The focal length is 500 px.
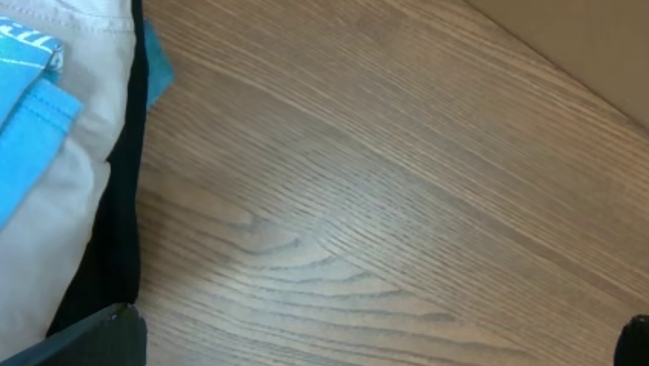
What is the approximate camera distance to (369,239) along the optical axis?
401 mm

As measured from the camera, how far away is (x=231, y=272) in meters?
0.38

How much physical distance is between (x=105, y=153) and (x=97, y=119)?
0.02 meters

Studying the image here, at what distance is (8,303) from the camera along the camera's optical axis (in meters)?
0.25

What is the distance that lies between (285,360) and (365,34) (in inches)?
10.36

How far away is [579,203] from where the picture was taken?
0.45 metres

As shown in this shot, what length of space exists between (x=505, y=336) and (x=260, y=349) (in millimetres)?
208

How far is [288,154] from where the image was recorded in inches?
15.35

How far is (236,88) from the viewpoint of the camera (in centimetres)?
38.3

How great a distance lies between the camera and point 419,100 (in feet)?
1.37

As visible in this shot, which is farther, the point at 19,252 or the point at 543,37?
the point at 543,37

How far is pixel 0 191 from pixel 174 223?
0.482 ft

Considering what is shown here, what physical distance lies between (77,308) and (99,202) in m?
0.07

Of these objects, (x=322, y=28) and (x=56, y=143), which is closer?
(x=56, y=143)

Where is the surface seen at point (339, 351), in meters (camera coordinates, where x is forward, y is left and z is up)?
(0.391, -0.013, -0.129)

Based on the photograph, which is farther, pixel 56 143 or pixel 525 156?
pixel 525 156

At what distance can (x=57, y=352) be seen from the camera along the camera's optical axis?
0.08 m

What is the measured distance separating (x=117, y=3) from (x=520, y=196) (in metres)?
0.35

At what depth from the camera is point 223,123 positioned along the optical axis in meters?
0.38

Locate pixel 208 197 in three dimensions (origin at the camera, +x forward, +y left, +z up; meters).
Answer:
(0.375, 0.082, -0.010)

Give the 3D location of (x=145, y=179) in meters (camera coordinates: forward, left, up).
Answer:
(0.366, 0.123, 0.003)

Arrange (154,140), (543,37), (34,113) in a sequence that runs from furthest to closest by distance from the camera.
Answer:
(543,37), (154,140), (34,113)

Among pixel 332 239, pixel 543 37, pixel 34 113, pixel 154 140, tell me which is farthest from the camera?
pixel 543 37
